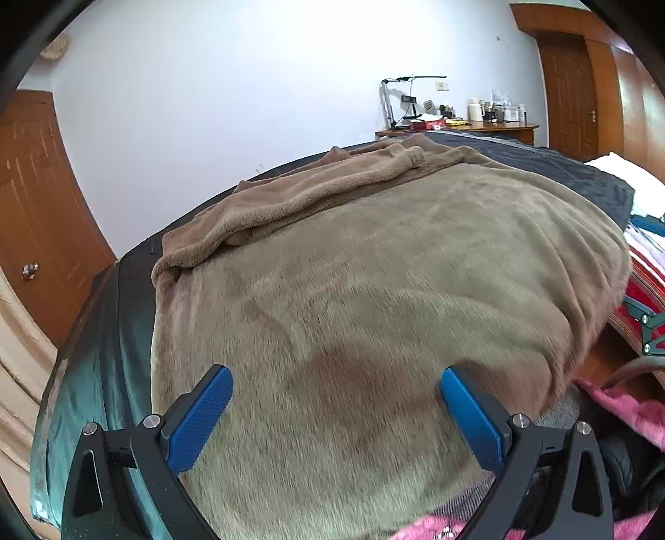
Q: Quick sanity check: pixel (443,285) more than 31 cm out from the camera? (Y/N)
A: N
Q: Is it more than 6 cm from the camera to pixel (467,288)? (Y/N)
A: Y
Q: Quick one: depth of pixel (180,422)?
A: About 6.3 cm
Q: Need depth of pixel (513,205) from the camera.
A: About 20.8 cm
